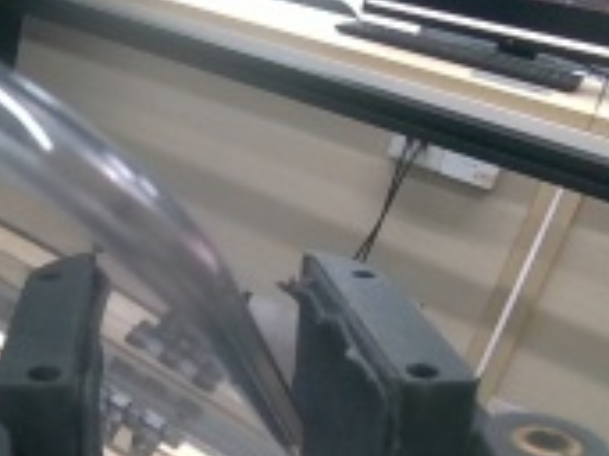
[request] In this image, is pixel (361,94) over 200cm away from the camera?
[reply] No
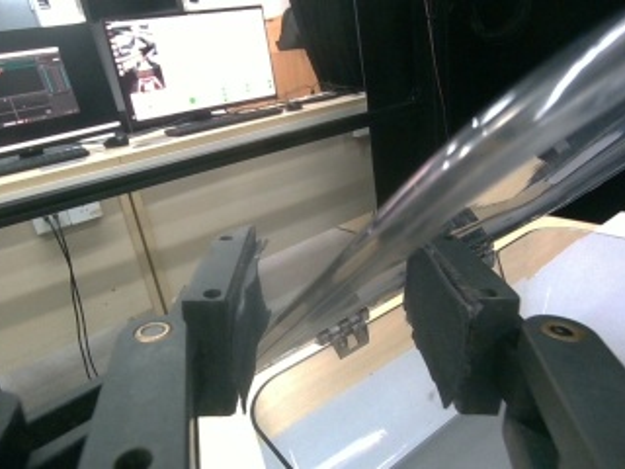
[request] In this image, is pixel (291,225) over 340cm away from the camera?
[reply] No
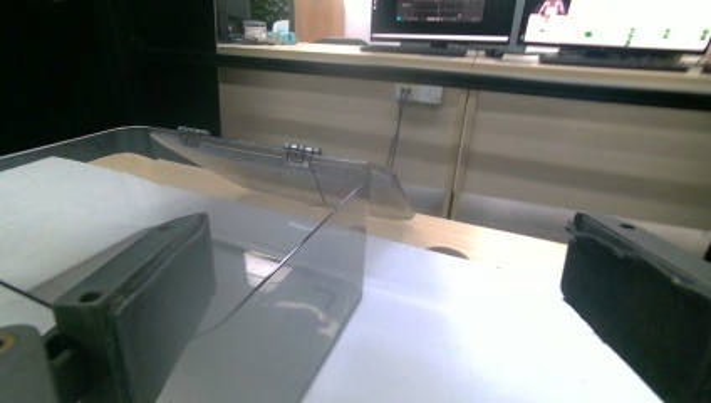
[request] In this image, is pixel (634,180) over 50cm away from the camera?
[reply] Yes
